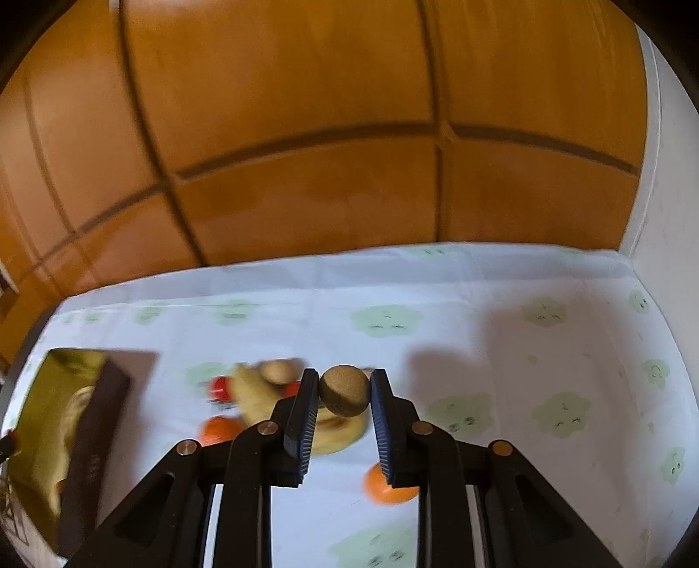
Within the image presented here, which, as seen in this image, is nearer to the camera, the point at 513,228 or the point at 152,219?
the point at 513,228

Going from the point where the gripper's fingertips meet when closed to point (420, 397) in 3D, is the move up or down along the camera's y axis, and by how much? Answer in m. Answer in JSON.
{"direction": "down", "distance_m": 0.040}

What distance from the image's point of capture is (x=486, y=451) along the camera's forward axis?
0.063 metres

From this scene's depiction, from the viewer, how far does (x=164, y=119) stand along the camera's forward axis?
0.236 m

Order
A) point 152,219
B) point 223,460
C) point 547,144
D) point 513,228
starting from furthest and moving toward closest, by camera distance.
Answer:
point 152,219, point 513,228, point 547,144, point 223,460

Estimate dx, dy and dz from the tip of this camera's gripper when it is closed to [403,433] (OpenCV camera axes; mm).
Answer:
(17, 2, -56)

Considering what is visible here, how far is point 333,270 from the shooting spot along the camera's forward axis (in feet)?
1.092

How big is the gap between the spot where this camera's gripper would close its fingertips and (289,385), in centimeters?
10.4

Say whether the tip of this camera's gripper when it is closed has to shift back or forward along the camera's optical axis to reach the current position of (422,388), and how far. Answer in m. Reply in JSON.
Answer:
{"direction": "forward", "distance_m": 0.083}

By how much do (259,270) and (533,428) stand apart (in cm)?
36.9

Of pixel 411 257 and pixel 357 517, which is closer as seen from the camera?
pixel 357 517

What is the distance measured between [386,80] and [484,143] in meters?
0.134

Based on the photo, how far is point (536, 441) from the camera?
0.506 ft

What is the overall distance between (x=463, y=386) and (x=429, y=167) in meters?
0.243

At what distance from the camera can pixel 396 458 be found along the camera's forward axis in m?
0.065

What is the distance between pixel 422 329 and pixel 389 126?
22.5cm

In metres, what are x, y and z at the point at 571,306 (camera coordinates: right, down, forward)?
(0.270, 0.001, 0.234)

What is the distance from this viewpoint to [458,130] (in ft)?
0.787

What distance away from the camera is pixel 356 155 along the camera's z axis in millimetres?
280

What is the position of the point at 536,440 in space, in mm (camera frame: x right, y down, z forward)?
(155, 109, 155)

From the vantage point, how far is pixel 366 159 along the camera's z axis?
28.2 cm

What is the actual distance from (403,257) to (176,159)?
346mm

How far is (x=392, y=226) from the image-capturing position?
1.121ft

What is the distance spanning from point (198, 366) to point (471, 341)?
0.285m

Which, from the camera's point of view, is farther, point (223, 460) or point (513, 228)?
point (513, 228)

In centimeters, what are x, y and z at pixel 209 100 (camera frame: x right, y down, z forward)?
(-16.4, -25.0, 22.6)

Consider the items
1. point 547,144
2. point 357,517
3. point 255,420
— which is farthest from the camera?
point 547,144
